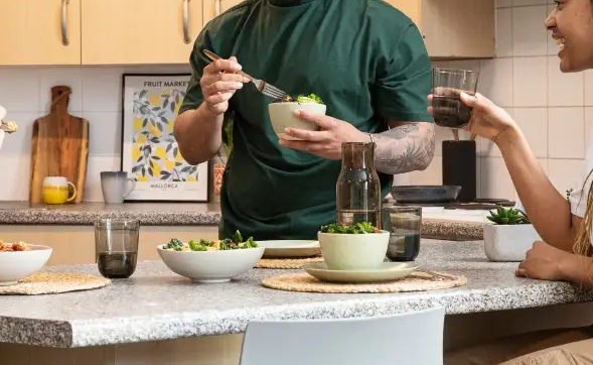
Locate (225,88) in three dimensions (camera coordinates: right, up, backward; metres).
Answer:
(-0.14, 0.18, -2.36)

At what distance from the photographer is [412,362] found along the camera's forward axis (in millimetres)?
1728

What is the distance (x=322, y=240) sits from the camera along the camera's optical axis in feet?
6.52

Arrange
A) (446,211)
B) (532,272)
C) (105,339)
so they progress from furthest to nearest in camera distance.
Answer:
1. (446,211)
2. (532,272)
3. (105,339)

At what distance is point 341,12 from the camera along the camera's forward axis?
274 centimetres

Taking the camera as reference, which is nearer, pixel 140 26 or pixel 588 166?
pixel 588 166

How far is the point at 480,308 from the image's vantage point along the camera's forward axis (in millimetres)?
1936

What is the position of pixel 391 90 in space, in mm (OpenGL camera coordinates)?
(205, 200, -2697)

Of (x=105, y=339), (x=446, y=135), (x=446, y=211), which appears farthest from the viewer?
(x=446, y=135)

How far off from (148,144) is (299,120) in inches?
93.4

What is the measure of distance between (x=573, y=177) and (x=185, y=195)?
4.57 ft

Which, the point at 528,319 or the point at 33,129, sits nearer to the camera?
the point at 528,319

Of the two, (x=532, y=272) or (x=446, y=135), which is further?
(x=446, y=135)

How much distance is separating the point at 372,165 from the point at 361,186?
0.04 metres

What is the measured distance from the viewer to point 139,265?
2.35 meters

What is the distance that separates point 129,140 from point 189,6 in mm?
655

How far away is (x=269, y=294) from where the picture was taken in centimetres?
188

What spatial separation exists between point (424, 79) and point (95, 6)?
6.00ft

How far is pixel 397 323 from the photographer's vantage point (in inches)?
66.3

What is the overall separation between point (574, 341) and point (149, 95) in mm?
2769

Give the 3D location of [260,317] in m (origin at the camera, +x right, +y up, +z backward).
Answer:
(-0.05, -0.19, -1.73)

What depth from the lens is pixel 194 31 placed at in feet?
13.8

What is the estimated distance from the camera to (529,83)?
14.0 ft
